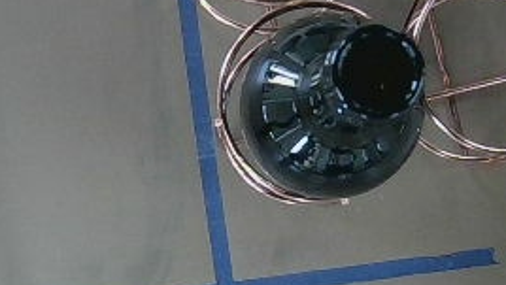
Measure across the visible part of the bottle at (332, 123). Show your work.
True span: about 7.1 cm
Opposite edges: (332, 12), (332, 197)
Apparent span = 197 - 12 = 185 px
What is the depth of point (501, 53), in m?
0.49
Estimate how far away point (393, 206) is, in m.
0.50
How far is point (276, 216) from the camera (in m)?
0.50
